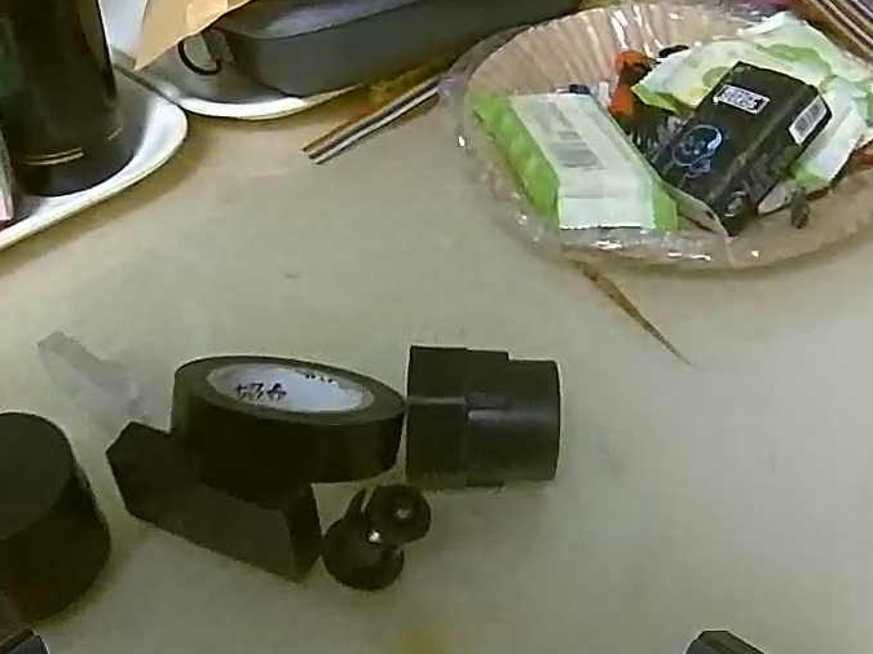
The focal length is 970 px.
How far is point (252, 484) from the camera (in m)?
0.28
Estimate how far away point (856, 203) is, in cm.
37.1
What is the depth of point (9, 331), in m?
0.40
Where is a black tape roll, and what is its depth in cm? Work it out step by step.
Position in the image: (248, 412)
Edges: (174, 409), (401, 429)
Span in the image = sqrt((401 - 174)**2 + (429 - 409)**2) = 228 px
Real span ~ 7.0 cm
Depth = focal length * real span / span in the image = 970 * 7.0 / 228 = 29.8 cm
